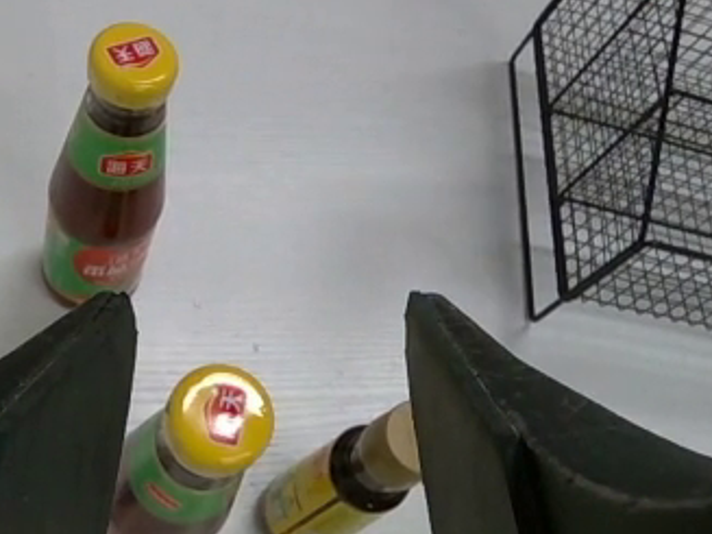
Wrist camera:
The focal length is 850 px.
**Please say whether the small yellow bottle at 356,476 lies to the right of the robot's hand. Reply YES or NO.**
YES.

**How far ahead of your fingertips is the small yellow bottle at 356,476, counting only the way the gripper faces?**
Something like 5.1 centimeters.

